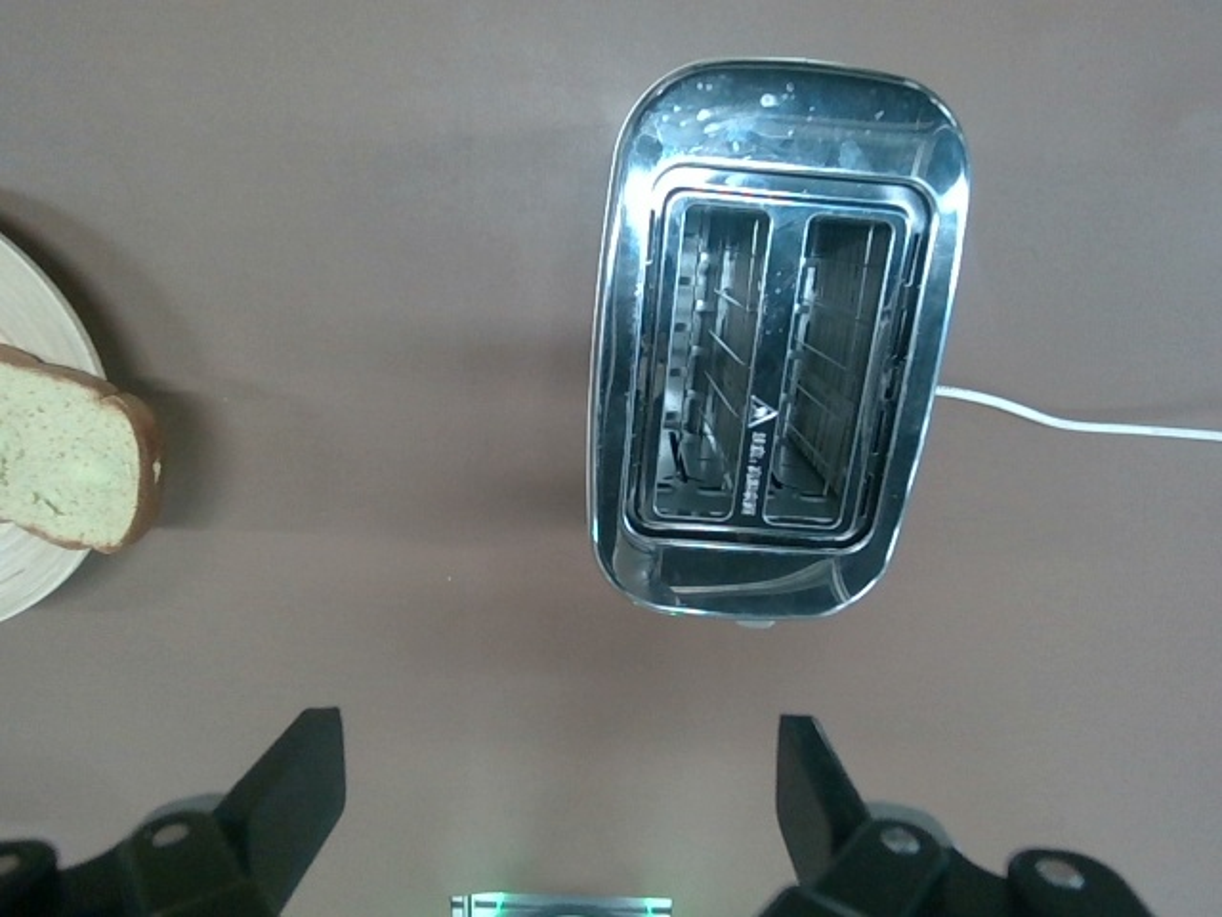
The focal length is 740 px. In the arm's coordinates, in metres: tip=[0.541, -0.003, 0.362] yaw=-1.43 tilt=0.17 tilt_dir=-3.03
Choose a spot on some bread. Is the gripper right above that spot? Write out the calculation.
Bread: at (79, 440)
Where the gripper would land: (590, 476)
Error right in the picture: about -0.322 m
Error up in the picture: about -0.009 m, after correcting for the viewing angle (in raw pixels, the point is above the landing spot)
Picture right, in the arm's axes = (cos(yaw), sin(yaw)) = (cos(-1.43), sin(-1.43)) = (0.140, -0.990)
Picture up, in the arm's axes = (-sin(yaw), cos(yaw)) = (0.990, 0.140)
Move = error right * picture right + error up * picture up = -0.322 * (0.140, -0.990) + (-0.009) * (0.990, 0.140) = (-0.054, 0.318) m
Goal = tip + move = (0.541, -0.003) + (-0.054, 0.318) = (0.487, 0.315) m
Distance to move = sqrt((-0.054)^2 + 0.318^2) = 0.323 m
Lined up (within 0.02 m)? 0.323 >= 0.02, so no
